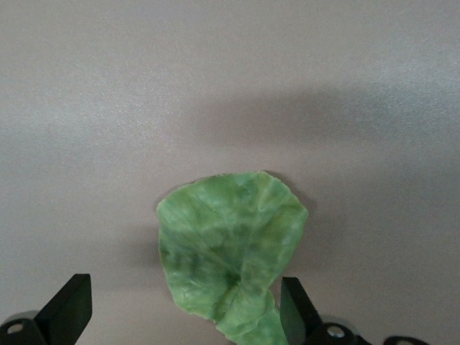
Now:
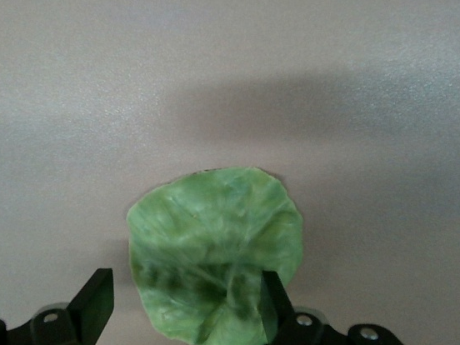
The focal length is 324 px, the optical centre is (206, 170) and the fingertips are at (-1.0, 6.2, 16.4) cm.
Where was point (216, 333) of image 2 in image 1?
[233, 310]
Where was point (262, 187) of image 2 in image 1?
[267, 187]
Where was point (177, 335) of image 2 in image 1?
[195, 311]
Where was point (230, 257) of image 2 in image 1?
[242, 246]
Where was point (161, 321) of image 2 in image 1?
[182, 298]
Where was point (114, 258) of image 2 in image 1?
[145, 245]
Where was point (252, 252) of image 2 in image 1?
[259, 241]
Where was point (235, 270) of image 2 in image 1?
[246, 257]
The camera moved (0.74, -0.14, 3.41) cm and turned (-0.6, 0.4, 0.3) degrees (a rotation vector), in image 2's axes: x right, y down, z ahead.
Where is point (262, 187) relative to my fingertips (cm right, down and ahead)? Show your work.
Match in image 1: (267, 187)
Lens distortion: small
With the camera's turn undone = (267, 187) rotated by (0.6, -0.4, -0.3) degrees = (265, 183)
Parallax in y = 183 - 187 = -4 px, too small to triangulate
Estimated depth: about 16.3 cm
Right of the camera = (x - centre x) * depth / focal length = (262 - 206) * 16.3 / 324 = 2.8 cm
Down from the camera = (y - centre y) * depth / focal length = (187 - 170) * 16.3 / 324 = 0.9 cm
From the fingertips = (right, down, depth) - fingertips = (2.8, 0.9, 16.3) - (-1.0, 6.2, 16.4) = (3.8, -5.3, -0.1) cm
Between the fingers? no
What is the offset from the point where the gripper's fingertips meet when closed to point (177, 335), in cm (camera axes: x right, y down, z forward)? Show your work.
Match in image 1: (195, 311)
Lens distortion: small
With the camera's turn undone = (195, 311) rotated by (0.6, -0.4, -0.3) degrees = (194, 307)
Parallax in y = 307 - 335 = -28 px
Pixels from centre = 307 - 170 = 137 px
Depth = (focal length * move down - pixels from centre * move ahead) / parallax = (324 * (-0.14) - 137 * 3.41) / (-28) = (-45.36 - 467.17) / (-28) = -512.53 / (-28) = 18.3 cm
Right of the camera = (x - centre x) * depth / focal length = (177 - 206) * 18.3 / 324 = -1.6 cm
Down from the camera = (y - centre y) * depth / focal length = (335 - 170) * 18.3 / 324 = 9.3 cm
From the fingertips = (right, down, depth) - fingertips = (-1.6, 9.3, 18.3) - (-1.0, 6.2, 16.4) = (-0.6, 3.1, 1.9) cm
Between the fingers? no
